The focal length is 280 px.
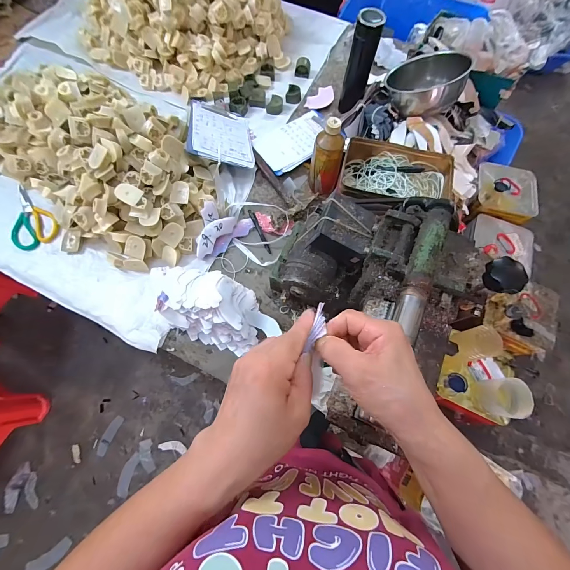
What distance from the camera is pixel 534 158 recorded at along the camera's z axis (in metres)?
1.728

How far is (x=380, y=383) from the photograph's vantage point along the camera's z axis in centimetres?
21.3

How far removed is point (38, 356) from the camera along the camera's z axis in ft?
4.520

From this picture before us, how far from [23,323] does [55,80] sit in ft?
3.659

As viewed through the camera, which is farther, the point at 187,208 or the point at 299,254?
the point at 187,208

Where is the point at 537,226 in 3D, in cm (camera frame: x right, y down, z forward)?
(137.3, -32.1, 153.7)

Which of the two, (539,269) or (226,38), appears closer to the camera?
(226,38)

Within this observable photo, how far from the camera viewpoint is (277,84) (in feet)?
2.773

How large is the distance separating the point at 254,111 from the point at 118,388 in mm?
1196

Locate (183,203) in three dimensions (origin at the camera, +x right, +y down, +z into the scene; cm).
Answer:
(-22.6, -18.3, 63.0)

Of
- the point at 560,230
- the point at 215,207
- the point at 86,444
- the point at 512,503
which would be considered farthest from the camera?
the point at 560,230

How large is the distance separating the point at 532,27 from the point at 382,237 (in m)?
2.380

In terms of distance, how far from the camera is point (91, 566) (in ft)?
0.683

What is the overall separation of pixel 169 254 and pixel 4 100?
581 millimetres

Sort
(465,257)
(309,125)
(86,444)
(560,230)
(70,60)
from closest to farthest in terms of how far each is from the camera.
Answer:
(465,257), (309,125), (70,60), (86,444), (560,230)

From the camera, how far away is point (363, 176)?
0.624 metres

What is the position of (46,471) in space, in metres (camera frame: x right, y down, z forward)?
(-0.924, 0.722, 1.095)

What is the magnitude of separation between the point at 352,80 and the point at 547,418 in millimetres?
1521

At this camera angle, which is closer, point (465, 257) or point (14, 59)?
point (465, 257)

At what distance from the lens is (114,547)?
0.691 feet

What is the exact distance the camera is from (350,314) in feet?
0.843

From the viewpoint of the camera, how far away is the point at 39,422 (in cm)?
113.4

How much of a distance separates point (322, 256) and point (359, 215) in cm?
8.9
